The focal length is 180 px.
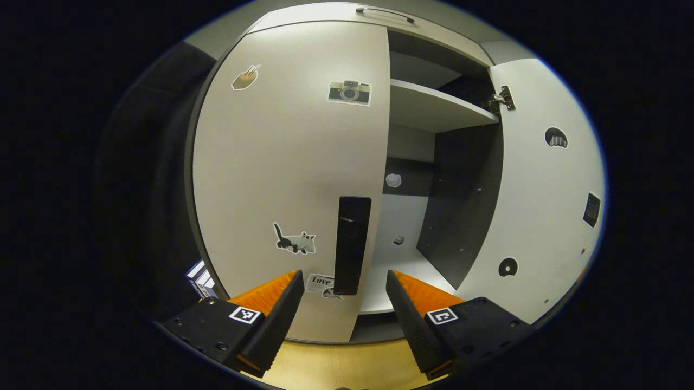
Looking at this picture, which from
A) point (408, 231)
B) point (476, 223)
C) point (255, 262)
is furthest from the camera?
point (408, 231)

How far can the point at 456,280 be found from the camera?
32.1cm

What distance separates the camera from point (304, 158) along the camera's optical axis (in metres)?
0.175

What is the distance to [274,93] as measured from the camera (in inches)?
6.12

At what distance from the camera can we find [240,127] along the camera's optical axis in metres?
0.161

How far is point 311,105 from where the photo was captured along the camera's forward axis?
0.163 m

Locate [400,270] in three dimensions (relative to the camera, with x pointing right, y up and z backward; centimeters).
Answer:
(15.1, -23.3, -42.5)

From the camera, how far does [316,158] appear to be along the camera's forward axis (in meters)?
0.176

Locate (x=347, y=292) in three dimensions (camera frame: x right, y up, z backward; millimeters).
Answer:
(1, -134, -183)

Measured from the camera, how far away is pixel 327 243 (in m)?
0.199

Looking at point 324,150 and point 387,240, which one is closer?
point 324,150

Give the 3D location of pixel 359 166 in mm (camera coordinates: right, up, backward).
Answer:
(13, 37, -181)

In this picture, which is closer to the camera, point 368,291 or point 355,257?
point 355,257

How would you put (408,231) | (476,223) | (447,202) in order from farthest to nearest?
(408,231), (447,202), (476,223)

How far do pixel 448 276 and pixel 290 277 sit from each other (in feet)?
1.383

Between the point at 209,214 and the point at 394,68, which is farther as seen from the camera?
the point at 394,68

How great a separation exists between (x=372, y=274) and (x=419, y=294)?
0.352 m

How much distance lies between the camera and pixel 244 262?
0.201 m

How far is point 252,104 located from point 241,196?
0.127 m

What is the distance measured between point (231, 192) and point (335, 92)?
180mm

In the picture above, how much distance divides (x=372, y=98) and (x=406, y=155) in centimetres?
35.7

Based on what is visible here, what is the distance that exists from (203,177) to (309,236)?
0.168 meters

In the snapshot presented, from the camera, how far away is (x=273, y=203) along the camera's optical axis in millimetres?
183
